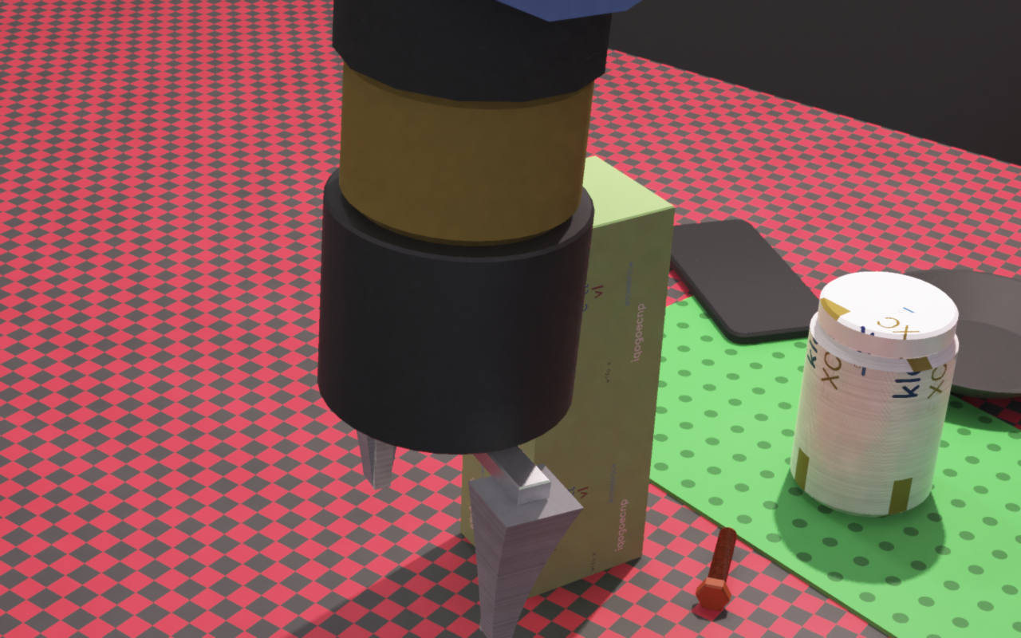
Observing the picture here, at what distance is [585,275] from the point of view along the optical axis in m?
0.460

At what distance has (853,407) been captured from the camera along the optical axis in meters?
0.914

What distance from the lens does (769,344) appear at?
1.114m

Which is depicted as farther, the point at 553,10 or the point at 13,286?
the point at 13,286

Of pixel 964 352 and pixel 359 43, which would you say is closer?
pixel 359 43

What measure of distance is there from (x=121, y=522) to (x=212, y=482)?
5.8cm

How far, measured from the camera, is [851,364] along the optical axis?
905 millimetres

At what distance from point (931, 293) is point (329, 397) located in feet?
1.776

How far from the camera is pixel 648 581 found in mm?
898

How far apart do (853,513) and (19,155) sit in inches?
28.40

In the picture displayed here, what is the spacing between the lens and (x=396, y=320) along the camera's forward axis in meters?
0.440

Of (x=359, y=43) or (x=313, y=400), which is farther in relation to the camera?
(x=313, y=400)

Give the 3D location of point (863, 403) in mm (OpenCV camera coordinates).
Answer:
(187, 45, 911)

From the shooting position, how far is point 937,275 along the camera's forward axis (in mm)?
1159

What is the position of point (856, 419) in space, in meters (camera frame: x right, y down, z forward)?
(0.184, 0.053, 0.917)

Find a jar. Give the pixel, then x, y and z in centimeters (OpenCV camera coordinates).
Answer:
(874, 393), at (19.2, 3.9, 90.6)

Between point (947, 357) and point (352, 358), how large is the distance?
0.532 m

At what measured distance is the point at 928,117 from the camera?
11.395 ft
